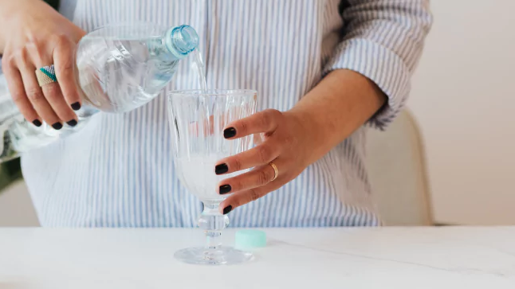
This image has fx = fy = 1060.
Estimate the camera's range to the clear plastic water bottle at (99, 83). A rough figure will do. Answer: 44 inches
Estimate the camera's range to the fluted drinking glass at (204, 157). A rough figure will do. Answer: 38 inches
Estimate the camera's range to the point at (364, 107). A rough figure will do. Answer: 46 inches
